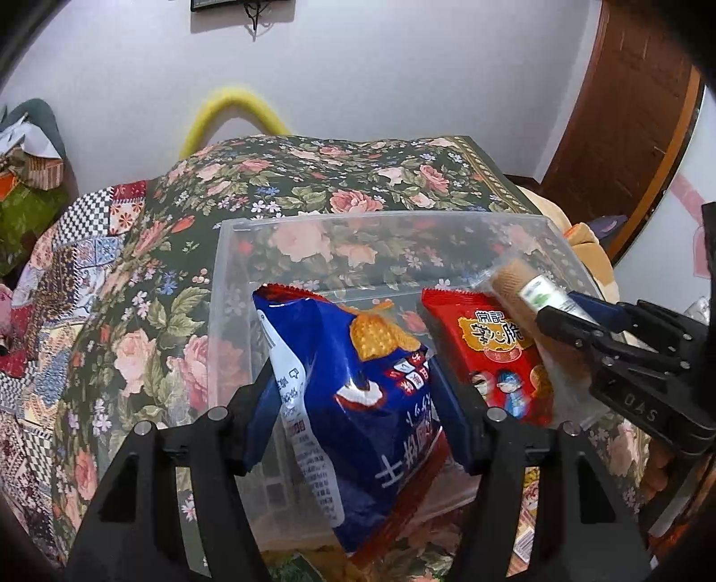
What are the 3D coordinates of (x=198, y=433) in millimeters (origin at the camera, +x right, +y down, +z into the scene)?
(-45, 40, 60)

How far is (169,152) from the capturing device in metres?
0.889

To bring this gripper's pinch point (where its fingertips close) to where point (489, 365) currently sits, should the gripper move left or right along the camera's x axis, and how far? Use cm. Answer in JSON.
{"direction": "right", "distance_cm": 8.0}

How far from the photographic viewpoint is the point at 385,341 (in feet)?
0.314

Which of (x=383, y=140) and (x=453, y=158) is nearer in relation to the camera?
(x=453, y=158)

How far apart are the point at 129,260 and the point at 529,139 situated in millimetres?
2163

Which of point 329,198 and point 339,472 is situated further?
point 329,198

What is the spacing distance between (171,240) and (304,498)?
0.245 meters

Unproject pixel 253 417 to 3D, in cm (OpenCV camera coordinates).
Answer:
(-3.2, 3.9, 7.3)

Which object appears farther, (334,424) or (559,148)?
(559,148)

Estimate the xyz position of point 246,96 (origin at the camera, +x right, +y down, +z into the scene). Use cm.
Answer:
(-46.0, -79.1, 86.1)

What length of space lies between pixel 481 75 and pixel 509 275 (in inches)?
59.56

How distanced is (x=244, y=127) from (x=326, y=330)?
4.033ft

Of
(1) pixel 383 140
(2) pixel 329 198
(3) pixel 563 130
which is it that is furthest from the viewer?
(3) pixel 563 130

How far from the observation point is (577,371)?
12.8cm

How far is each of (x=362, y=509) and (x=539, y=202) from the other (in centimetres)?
46.6

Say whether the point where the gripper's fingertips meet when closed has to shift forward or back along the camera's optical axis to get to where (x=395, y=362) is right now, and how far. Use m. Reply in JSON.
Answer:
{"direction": "back", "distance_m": 0.038}

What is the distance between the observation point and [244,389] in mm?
84

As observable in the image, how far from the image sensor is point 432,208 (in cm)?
32.5

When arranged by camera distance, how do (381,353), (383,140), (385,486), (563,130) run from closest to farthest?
(385,486)
(381,353)
(383,140)
(563,130)

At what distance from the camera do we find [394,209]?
0.989 ft

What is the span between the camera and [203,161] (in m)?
0.353

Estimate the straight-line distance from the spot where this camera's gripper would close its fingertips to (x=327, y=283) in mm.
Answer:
87

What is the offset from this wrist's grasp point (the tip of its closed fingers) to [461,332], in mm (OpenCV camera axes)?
(67, -7, 37)

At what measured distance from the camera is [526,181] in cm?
177.1

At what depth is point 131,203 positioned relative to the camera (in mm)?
469

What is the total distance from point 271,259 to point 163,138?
1203 millimetres
